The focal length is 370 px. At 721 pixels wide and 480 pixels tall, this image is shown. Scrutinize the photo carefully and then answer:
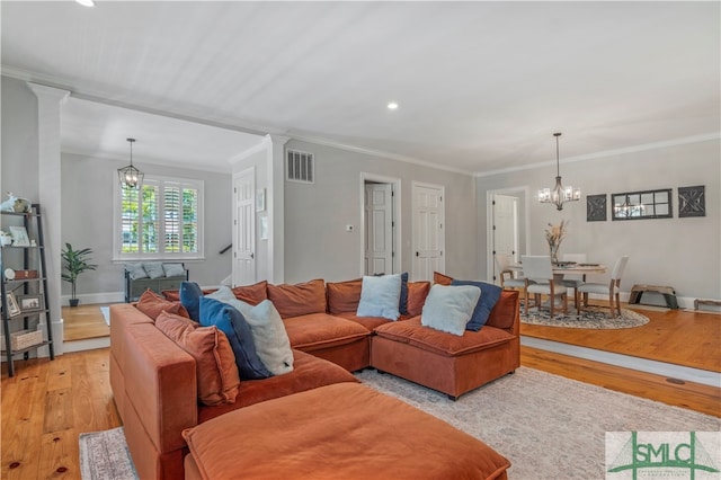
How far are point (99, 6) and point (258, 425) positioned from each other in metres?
2.87

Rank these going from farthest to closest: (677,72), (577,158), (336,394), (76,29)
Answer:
(577,158) > (677,72) > (76,29) > (336,394)

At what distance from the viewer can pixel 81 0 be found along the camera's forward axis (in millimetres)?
2424

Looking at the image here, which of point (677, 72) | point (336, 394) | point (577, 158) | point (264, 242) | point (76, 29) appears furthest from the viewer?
point (577, 158)

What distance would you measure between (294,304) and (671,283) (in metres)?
5.94

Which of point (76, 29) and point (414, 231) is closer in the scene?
point (76, 29)

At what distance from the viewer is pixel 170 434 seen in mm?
1517

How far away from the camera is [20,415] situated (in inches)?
96.8

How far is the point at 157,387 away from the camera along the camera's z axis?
1497mm

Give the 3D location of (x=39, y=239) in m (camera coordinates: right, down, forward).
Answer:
(-3.06, -0.01, 3.55)

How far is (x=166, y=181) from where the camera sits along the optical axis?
721 centimetres

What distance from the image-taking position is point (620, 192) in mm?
6277

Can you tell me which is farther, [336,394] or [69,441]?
[69,441]

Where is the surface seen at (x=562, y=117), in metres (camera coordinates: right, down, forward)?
(2.51, -1.52, 4.61)

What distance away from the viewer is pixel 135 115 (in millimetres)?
4469

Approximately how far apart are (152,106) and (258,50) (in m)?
1.95

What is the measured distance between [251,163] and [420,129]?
2.67m

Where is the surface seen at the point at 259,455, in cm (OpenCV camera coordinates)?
(-33, 70, 120)

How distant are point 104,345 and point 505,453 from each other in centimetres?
416

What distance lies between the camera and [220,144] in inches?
227

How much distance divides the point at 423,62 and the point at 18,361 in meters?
4.62

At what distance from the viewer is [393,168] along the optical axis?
657 centimetres
